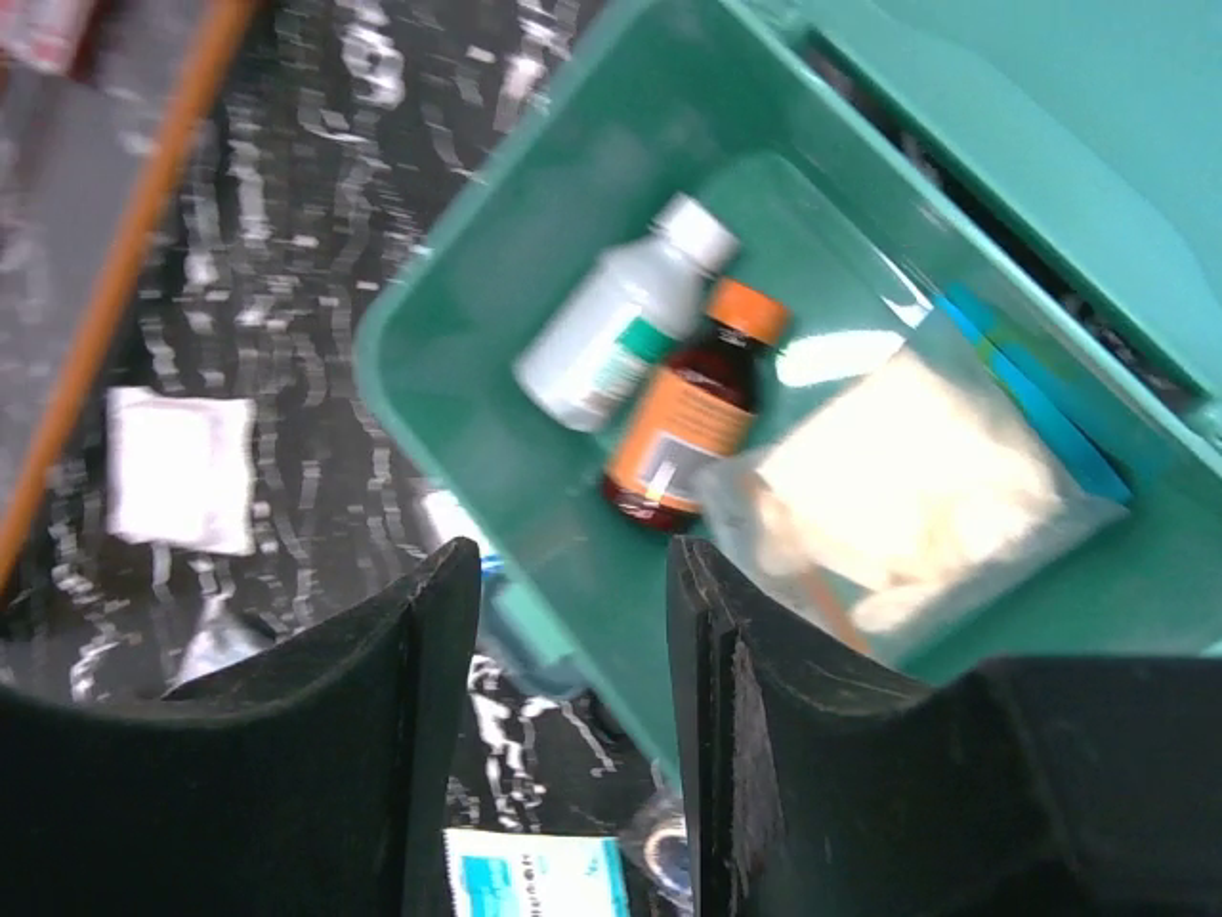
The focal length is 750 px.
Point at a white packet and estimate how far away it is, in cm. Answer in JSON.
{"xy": [503, 874], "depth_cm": 38.5}
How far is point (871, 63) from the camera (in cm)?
18.5
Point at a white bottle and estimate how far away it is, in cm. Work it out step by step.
Position in the image: (638, 304)
Opposite edges: (539, 406), (717, 219)
Size in the image = √((717 - 539)² + (406 - 219)²) = 258 px
True size ≈ 10.0 cm
Depth = focal length · true size / size in the image = 750 · 10.0 / 258 = 29.1 cm
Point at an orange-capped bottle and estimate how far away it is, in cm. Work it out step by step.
Position in the image: (694, 415)
Opposite edges: (639, 522), (757, 291)
Size in the image = √((757 - 639)² + (522 - 291)²) = 259 px
True size ≈ 9.9 cm
Depth = focal length · true size / size in the image = 750 · 9.9 / 259 = 28.7 cm
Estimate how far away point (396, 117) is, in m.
0.375
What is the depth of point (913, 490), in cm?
24.5
